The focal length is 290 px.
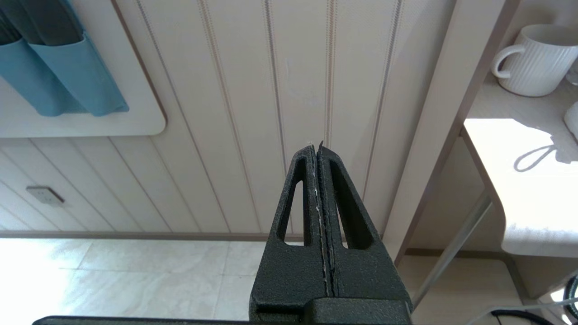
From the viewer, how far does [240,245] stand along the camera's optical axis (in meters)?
1.17

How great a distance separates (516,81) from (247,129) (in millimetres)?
580

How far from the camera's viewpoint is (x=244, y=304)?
102.1 centimetres

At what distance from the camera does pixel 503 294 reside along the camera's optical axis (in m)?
0.99

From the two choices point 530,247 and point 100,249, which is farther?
point 100,249

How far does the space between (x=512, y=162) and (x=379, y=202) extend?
0.56 meters

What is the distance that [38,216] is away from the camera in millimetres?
1171

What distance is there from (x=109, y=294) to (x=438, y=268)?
3.725 ft

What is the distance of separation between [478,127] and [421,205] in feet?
0.84

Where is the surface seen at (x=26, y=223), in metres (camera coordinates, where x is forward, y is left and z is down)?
(1.223, 1.104, 0.258)

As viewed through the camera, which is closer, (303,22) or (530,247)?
(530,247)

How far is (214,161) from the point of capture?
2.865 feet

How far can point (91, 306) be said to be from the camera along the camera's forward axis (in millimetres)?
1074

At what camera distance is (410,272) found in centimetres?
107.3

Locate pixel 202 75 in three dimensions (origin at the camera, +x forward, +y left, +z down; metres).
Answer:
(0.670, 0.196, -0.197)

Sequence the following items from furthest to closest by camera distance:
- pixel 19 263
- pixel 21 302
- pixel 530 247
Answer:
pixel 19 263 > pixel 21 302 > pixel 530 247

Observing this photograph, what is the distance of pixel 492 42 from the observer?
1.298 ft

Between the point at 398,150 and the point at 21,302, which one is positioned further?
the point at 21,302

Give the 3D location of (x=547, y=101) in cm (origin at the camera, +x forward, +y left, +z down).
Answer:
(52.0, -45.8, -10.8)

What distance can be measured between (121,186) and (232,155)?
434 millimetres

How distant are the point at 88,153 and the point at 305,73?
688 millimetres

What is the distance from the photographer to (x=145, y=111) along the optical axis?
73.3 centimetres

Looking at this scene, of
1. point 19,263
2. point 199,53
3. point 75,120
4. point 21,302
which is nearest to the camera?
point 199,53
